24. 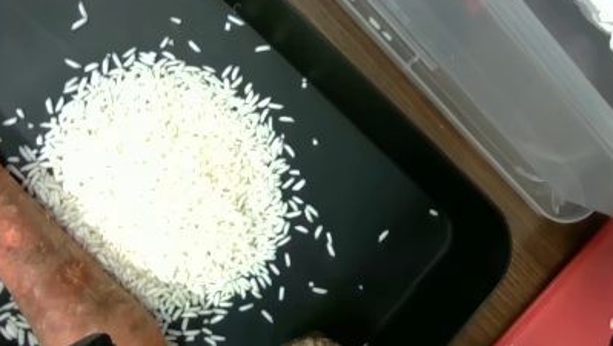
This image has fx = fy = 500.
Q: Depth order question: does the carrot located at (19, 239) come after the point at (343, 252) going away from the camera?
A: No.
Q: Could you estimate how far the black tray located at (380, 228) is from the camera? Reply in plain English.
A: The depth of the black tray located at (380, 228) is 23.4 cm.
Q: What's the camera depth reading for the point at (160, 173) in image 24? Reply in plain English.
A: Relative to the camera, the point at (160, 173) in image 24 sits at a depth of 22.1 cm.
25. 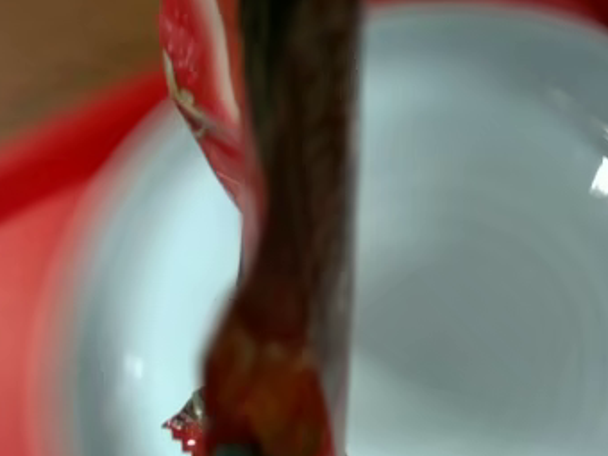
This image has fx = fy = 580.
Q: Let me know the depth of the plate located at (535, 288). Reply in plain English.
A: The picture puts the plate located at (535, 288) at a depth of 15.1 cm.
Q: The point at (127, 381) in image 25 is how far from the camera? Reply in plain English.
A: Seen from the camera, the point at (127, 381) in image 25 lies at a depth of 14.4 cm.
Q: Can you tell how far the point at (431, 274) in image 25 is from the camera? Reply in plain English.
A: In camera coordinates, the point at (431, 274) in image 25 has a depth of 15.0 cm.
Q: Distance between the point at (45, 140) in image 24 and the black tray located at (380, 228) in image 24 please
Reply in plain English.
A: The 3D distance between the point at (45, 140) in image 24 and the black tray located at (380, 228) in image 24 comes to 14.7 cm.
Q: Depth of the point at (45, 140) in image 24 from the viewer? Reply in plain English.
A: The range from the camera to the point at (45, 140) in image 24 is 21.7 cm.
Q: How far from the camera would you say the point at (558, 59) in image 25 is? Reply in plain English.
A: Seen from the camera, the point at (558, 59) in image 25 lies at a depth of 13.4 cm.
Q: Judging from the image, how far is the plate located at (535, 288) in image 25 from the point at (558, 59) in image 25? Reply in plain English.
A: Going straight from the plate located at (535, 288) in image 25 to the point at (558, 59) in image 25 covers 5.7 cm.
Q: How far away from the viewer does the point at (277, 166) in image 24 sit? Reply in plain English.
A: The point at (277, 166) in image 24 lies at roughly 22.6 cm from the camera.
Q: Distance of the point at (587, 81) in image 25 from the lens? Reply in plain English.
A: The range from the camera to the point at (587, 81) in image 25 is 13.6 cm.
